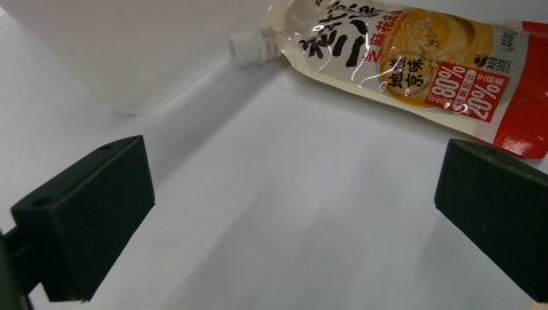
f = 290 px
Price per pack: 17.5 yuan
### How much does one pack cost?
17.5 yuan

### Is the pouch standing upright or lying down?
Lying down

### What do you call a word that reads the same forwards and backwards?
A word that reads the same in both directions is called a palindrome.

### Of the surface at (401, 171) and the surface at (193, 48), which sits deeper in the scene?
surface at (193, 48)

### Estimate how far from the lens the spouted sauce pouch at (406, 56) is. I need it in mm. Leave out the unit.
150

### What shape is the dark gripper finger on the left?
Blocky and roughly rectangular

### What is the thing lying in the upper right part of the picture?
It is a printed, spouted pouch with Chinese writing on it.

### depth of the surface at (493, 96)
I need it in mm. Leave out the unit.
133

